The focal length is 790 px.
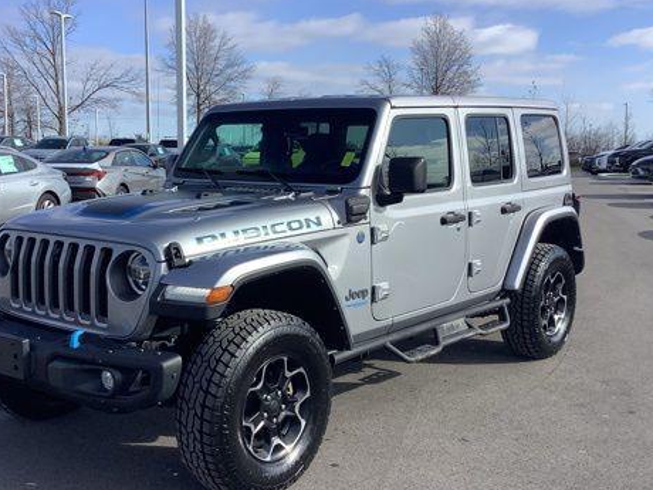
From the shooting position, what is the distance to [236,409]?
11.4ft

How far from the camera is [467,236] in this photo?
17.3 feet

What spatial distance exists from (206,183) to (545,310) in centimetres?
285

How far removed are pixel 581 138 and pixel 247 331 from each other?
54.2m

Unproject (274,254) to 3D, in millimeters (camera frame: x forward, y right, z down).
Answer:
(3729, -247, 47)

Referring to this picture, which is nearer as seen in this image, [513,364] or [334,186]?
[334,186]

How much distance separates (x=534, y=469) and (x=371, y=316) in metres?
1.17

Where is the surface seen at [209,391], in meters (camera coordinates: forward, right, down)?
(3.42, -0.51, 0.64)

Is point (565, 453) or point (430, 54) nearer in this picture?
point (565, 453)

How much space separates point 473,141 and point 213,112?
5.91 feet

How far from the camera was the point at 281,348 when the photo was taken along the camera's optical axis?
3.72 metres

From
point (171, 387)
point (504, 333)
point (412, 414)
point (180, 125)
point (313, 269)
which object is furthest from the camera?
point (180, 125)

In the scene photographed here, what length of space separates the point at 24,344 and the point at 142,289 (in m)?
0.63

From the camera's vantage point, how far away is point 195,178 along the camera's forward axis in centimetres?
530

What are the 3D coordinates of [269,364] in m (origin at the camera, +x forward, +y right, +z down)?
(3.79, -0.28, 0.58)

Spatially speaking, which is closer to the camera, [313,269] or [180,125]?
[313,269]

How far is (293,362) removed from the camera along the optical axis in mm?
3896

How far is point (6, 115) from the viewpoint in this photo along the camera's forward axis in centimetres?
4722

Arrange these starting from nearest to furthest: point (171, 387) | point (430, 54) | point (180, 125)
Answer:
1. point (171, 387)
2. point (180, 125)
3. point (430, 54)

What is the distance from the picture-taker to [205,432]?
342cm

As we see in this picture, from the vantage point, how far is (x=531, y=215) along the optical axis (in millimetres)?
6004

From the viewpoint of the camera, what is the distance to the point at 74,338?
3512 mm

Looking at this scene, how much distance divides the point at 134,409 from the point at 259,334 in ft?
2.11
